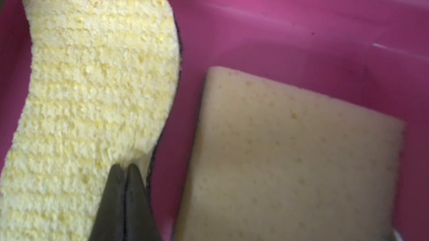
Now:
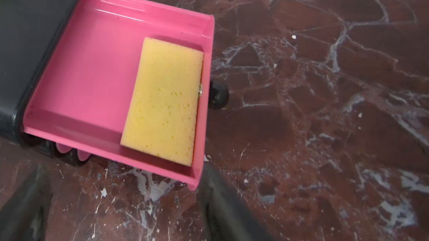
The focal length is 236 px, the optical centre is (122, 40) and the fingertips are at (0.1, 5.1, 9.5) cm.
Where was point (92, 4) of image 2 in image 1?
out of view
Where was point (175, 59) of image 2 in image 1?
[312, 144]
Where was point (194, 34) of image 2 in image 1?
[350, 39]
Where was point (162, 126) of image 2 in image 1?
out of view
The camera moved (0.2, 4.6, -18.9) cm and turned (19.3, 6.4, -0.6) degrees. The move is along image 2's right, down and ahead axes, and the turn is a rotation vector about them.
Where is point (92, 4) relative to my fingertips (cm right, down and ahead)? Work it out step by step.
Same point in image 1: out of view, so can't triangulate
Estimated depth ≈ 31.2 cm
Right of the camera ≈ -3.9 cm
Down from the camera ≈ -4.4 cm
Offset = (right, down, depth) - fingertips = (-3.9, -4.4, 31.2) - (0.1, 5.1, 9.5) = (-4.0, -9.5, 21.7) cm
Is that point where the fingertips would close? no
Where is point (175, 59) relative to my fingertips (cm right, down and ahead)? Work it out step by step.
Same point in image 1: (312, 144)
Lens distortion: small
Without the rotation = (312, 144) rotated by (-19.3, -6.4, 0.6) degrees = (308, 246)
Shift in y = 246 - 59 = 187 px
Pixels from centre = 246 - 40 = 206 px
Depth = (focal length * move down - pixels from centre * move ahead) / shift = (236 * 4.6 - 206 * (-18.9)) / 187 = (1085.6 - (-3893.4)) / 187 = 4979 / 187 = 26.6 cm
Right of the camera = (x - centre x) * depth / focal length = (175 - 122) * 26.6 / 236 = 6.0 cm
Down from the camera = (y - centre y) * depth / focal length = (59 - 40) * 26.6 / 236 = 2.1 cm
Offset = (right, down, depth) - fingertips = (6.0, 2.1, 26.6) - (0.1, 5.1, 9.5) = (5.9, -3.0, 17.1) cm
Is that point where the fingertips would close? no
